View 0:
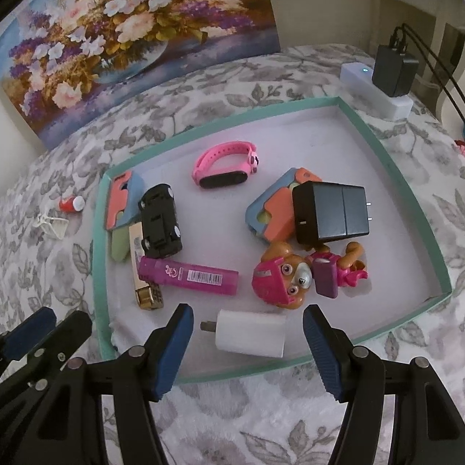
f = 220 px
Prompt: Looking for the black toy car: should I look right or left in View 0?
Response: left

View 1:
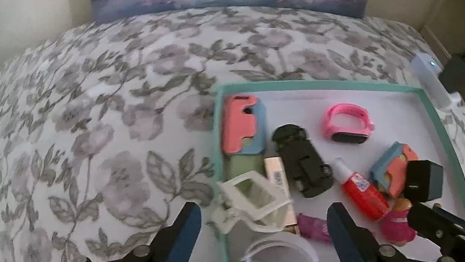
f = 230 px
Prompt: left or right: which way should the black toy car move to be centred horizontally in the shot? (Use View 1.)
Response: left

